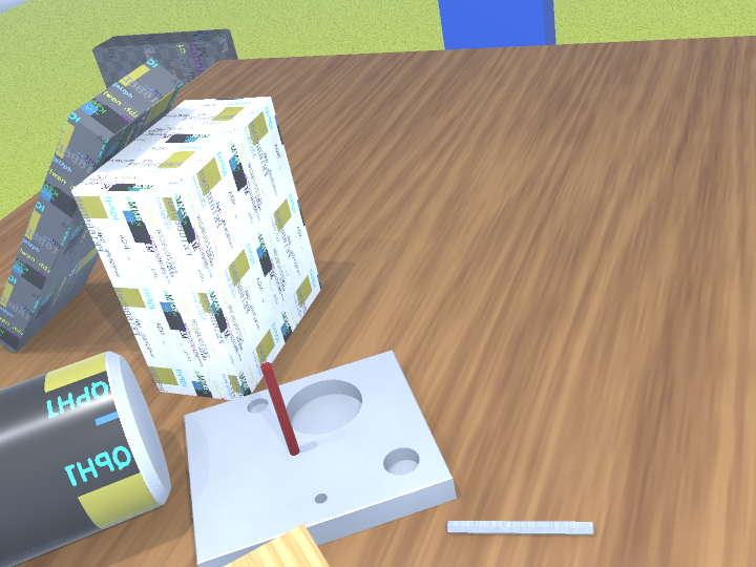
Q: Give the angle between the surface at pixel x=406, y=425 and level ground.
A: 0 deg
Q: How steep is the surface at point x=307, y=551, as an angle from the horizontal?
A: 0 deg
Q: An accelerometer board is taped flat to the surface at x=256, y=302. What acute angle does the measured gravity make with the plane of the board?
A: 0 deg
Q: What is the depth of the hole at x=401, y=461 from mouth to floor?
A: 0.8 centimeters
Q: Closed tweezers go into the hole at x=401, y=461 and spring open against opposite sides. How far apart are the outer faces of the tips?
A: 1.6 centimeters
